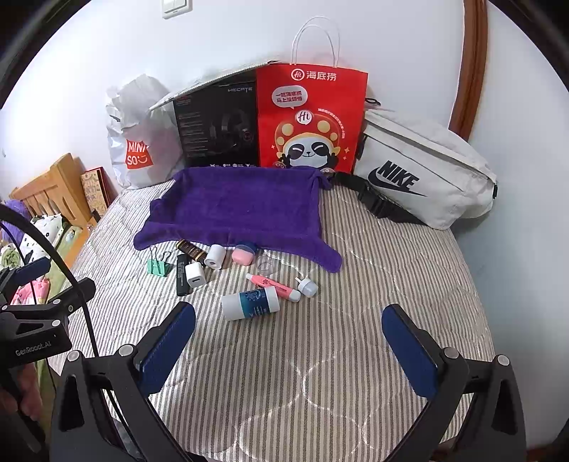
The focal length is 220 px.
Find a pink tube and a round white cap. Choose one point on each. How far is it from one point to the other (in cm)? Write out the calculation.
Pink tube: at (285, 292), depth ≈ 30.9 cm
Round white cap: at (309, 288), depth ≈ 30.4 cm
Offset in the image plane ≈ 3.5 cm
Depth offset = 30.9 - 30.4 = 0.5 cm
Straight-line distance = √(offset in the image plane² + depth offset²) = √(3.5² + 0.5²) = 3.5 cm
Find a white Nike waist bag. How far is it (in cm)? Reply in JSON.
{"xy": [415, 162], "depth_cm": 37.0}
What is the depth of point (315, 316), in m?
0.29
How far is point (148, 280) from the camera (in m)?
0.32
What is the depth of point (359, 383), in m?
0.23
